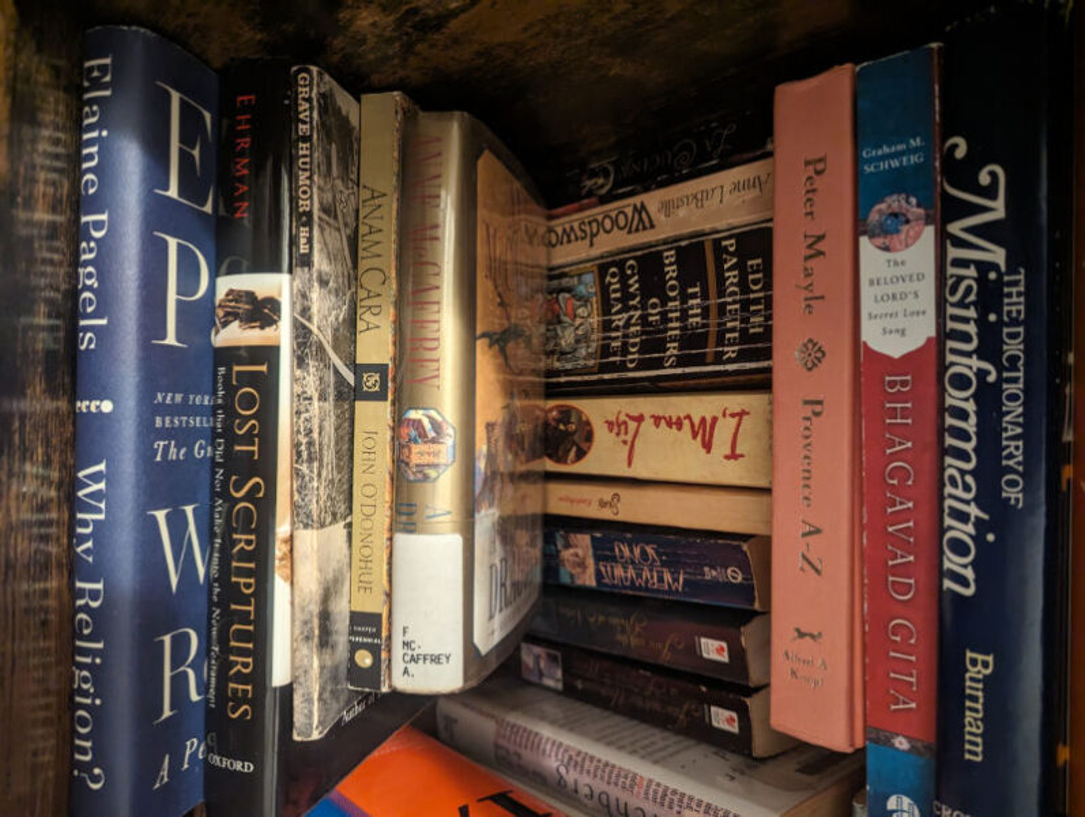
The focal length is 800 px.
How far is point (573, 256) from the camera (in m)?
0.329
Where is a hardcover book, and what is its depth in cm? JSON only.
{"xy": [814, 414], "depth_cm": 25.0}
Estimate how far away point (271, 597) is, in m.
0.245
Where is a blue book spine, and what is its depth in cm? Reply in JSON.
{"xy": [658, 564], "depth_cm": 29.5}
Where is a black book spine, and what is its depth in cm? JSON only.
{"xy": [645, 693], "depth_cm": 30.6}
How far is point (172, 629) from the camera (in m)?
0.239
